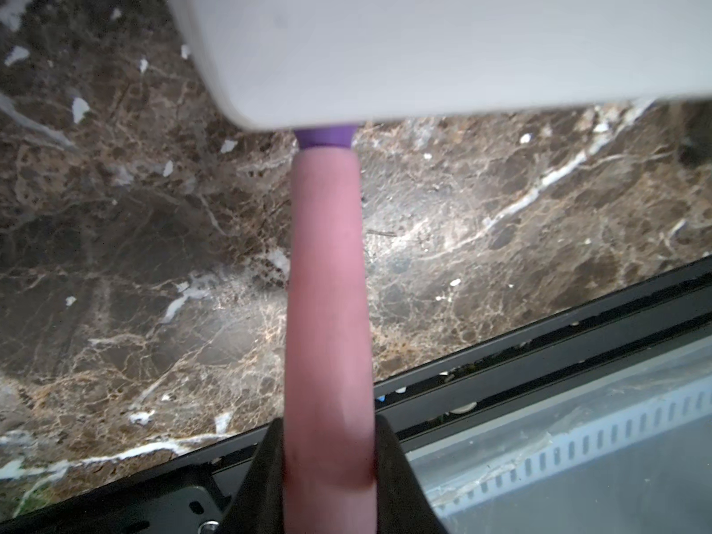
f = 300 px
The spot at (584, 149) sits 16cm from the camera.
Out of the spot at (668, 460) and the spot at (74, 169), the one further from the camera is the spot at (668, 460).
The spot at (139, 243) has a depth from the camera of 12cm.
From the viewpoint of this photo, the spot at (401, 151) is 14cm away.
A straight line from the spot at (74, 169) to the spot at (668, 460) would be 42cm long.
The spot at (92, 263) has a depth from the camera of 12cm.
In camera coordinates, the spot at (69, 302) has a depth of 12cm.
